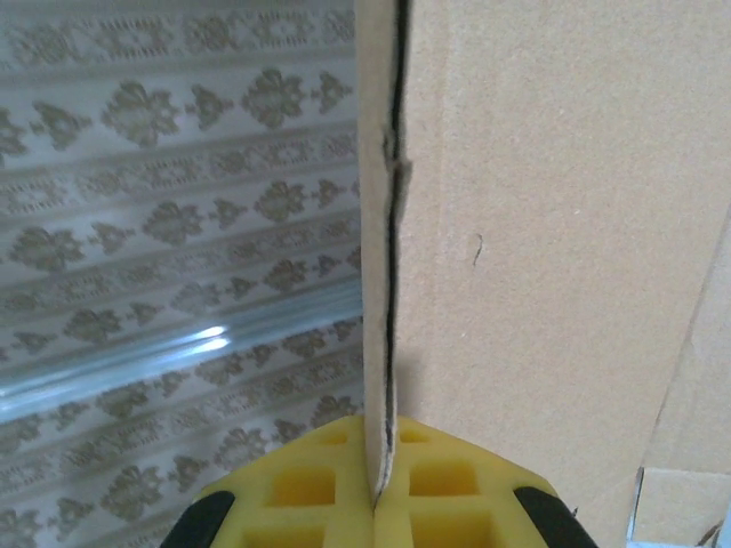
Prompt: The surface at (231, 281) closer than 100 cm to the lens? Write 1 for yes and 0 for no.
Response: 1

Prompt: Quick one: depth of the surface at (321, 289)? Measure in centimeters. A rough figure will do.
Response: 74

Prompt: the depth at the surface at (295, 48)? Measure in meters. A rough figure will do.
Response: 0.45

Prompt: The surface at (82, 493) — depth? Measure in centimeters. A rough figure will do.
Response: 54

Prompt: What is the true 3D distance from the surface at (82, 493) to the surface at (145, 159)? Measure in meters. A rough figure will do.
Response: 0.42

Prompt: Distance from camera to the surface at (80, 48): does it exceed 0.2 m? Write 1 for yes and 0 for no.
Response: 1

